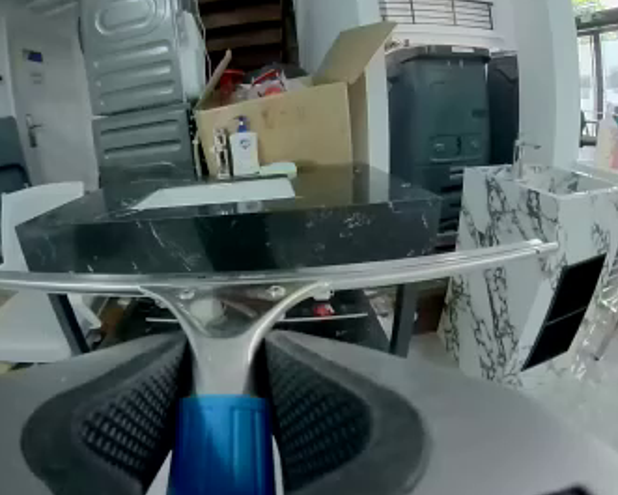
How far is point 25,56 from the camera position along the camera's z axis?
1.41 m

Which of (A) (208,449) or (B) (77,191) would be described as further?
(B) (77,191)

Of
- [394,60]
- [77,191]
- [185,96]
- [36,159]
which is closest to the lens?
[77,191]

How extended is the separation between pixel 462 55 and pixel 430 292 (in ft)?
3.86

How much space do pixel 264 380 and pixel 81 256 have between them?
2.205 feet

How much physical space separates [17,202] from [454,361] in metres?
2.13

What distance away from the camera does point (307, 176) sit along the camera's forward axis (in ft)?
2.89

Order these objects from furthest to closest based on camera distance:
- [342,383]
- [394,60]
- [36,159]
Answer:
[36,159]
[394,60]
[342,383]

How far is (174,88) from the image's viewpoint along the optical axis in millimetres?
1029

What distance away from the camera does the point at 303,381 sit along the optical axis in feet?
0.30

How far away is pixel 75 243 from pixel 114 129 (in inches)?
33.14

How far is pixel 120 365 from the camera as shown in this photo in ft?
0.24

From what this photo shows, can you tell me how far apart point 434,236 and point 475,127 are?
116.9 centimetres

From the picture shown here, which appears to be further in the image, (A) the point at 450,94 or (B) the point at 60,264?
(A) the point at 450,94

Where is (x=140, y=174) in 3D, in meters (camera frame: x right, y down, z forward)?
(-0.803, -0.337, 1.165)

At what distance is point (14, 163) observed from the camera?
4.728 feet

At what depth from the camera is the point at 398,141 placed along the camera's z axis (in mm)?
1454

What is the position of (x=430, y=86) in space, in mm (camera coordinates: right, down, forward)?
(647, -758, 1284)

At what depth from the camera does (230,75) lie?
115.0 cm

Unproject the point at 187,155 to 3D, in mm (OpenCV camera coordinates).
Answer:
(-554, -420, 1176)

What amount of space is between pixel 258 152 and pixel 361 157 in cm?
56.7

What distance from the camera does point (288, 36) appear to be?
238.6 cm
